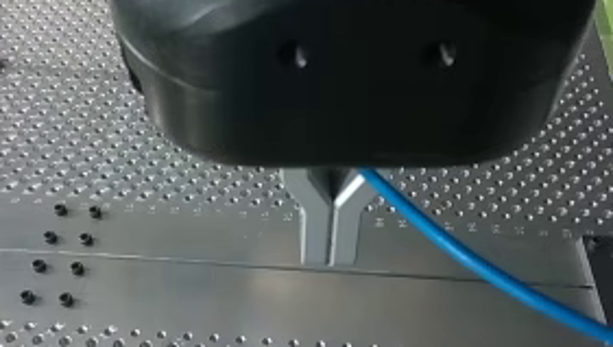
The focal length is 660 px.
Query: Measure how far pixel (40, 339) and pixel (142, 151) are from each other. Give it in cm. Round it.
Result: approximately 21 cm
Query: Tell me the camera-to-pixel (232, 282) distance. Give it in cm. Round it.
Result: approximately 52 cm
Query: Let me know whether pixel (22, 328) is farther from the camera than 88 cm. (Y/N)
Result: N
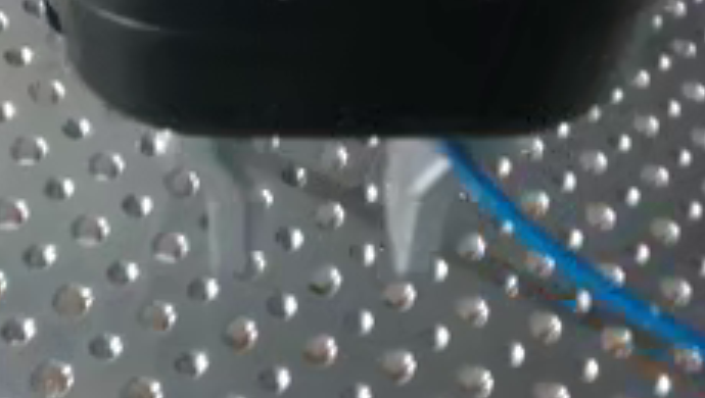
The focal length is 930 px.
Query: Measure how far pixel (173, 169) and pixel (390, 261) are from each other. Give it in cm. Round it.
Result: approximately 6 cm
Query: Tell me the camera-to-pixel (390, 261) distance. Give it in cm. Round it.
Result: approximately 25 cm
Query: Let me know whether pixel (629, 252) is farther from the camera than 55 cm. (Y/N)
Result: N
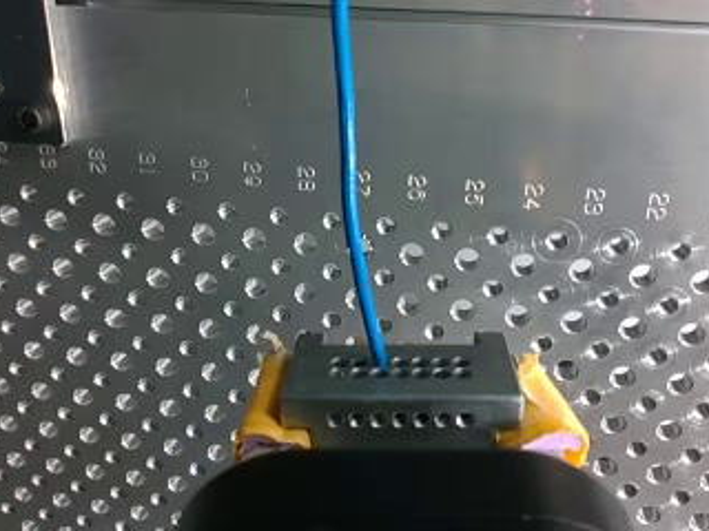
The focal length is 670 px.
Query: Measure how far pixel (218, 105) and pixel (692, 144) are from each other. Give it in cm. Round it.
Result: approximately 16 cm
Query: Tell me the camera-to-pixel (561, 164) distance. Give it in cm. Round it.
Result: approximately 22 cm
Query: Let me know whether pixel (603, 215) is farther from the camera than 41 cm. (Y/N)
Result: N
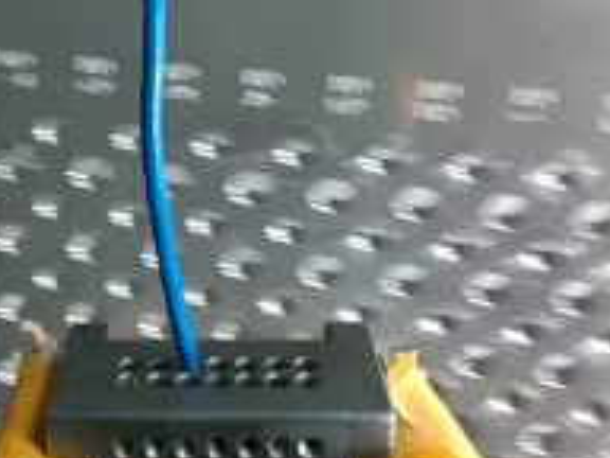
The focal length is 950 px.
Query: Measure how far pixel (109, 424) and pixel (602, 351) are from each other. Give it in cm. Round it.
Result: approximately 16 cm
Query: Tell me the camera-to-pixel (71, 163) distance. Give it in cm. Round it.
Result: approximately 23 cm
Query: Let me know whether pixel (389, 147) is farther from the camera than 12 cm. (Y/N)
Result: Y
